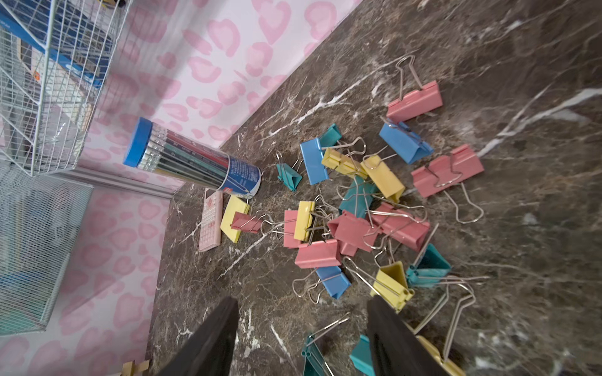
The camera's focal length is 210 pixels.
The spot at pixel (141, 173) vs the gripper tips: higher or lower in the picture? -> The spot at pixel (141, 173) is higher in the picture.
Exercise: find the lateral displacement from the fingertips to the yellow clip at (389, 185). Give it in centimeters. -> 9.1 centimeters right, more or less.
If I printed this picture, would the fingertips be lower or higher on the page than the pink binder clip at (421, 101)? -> The fingertips are lower in the picture.
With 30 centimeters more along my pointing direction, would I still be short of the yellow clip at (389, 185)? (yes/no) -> No
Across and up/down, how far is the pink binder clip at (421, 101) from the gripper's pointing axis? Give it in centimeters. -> In the end effector's frame, pointing the fingers straight at the pink binder clip at (421, 101) calls for a shift of 12.5 centimeters right and 6.6 centimeters up.
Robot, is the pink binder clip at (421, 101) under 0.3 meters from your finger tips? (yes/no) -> Yes
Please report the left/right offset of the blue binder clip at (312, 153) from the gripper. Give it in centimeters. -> 1.5 centimeters right to line up with the blue binder clip at (312, 153).
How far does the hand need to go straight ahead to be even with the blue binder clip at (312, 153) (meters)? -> It's 0.194 meters.
